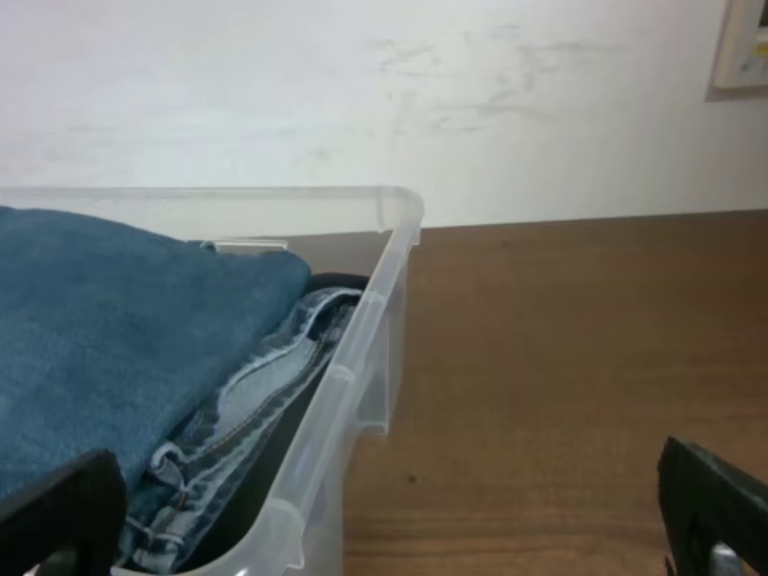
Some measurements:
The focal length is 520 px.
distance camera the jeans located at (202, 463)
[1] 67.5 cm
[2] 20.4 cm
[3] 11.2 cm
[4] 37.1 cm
2
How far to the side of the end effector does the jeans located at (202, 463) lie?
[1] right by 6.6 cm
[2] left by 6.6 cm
2
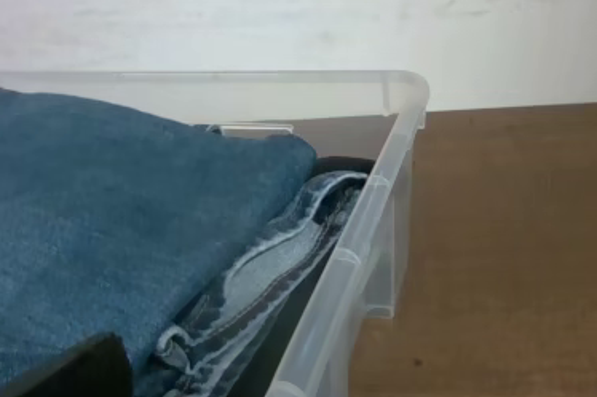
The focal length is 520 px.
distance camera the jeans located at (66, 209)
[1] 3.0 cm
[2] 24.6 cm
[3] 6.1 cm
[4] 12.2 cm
2
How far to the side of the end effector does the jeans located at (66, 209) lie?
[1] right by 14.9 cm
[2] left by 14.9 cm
2
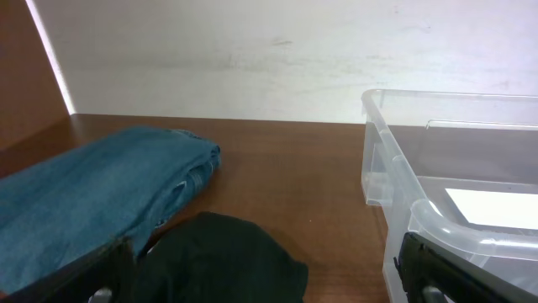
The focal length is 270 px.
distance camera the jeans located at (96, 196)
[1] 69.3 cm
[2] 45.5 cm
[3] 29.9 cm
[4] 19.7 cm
3
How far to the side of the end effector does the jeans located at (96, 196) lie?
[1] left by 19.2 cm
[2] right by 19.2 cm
1
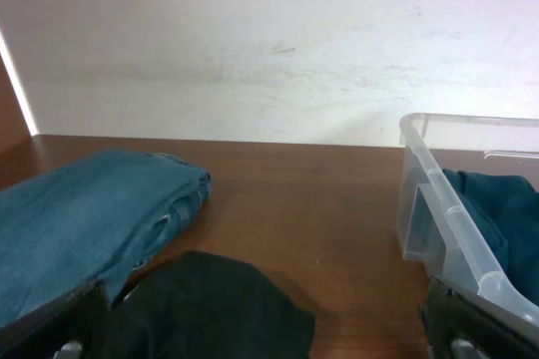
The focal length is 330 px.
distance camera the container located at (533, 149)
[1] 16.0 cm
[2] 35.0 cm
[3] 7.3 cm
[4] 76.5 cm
2
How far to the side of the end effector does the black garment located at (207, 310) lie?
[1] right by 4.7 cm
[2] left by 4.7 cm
2
